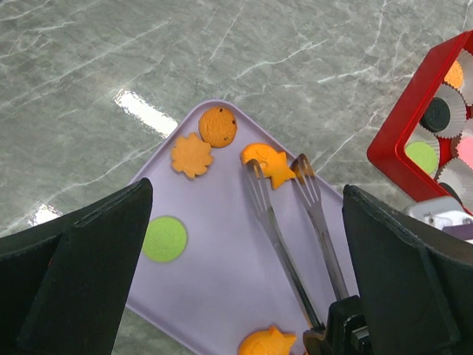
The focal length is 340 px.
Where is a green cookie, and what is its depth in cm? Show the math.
Position in the image: (165, 243)
Endpoints: (160, 261), (171, 216)
Span in pixels = sqrt((171 - 160)**2 + (261 - 216)**2) = 46 px
Physical span ~ 4.5 cm
Distance from the camera = focal length * physical span / span in pixels = 340 * 4.5 / 46 = 33.3 cm
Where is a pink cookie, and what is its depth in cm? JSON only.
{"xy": [470, 152], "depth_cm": 45.3}
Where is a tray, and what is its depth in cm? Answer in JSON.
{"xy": [224, 291], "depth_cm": 35.4}
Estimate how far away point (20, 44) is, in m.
0.32
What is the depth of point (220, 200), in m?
0.36
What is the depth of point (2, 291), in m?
0.06
